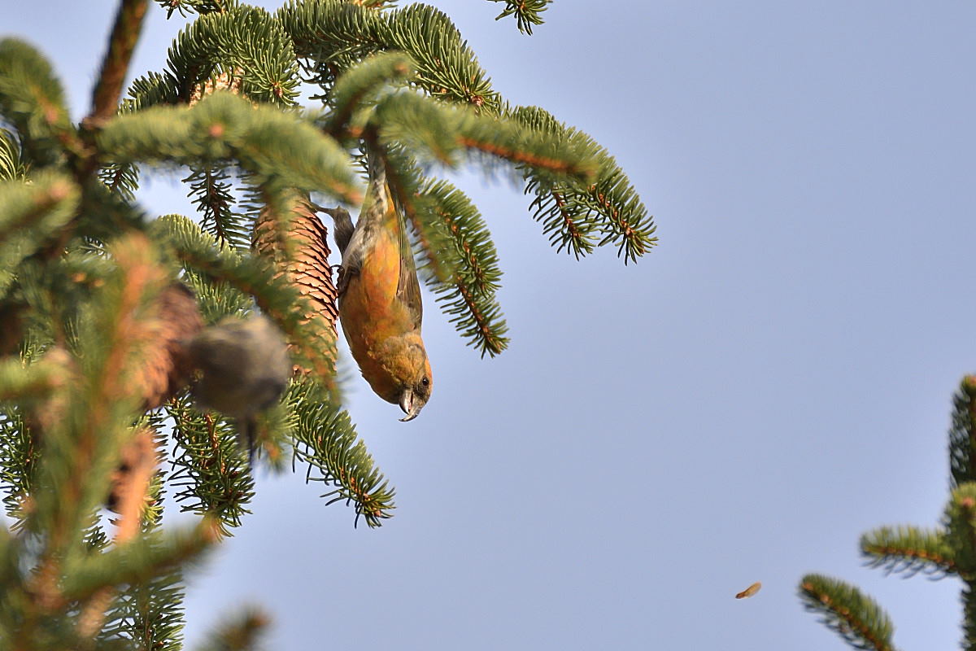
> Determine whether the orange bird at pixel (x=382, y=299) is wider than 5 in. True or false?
false
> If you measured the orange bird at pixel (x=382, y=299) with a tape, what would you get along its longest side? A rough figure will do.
7 in
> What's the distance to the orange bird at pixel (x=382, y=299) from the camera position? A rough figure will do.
41 in
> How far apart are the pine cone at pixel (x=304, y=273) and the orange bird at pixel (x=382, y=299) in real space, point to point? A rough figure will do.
9 in
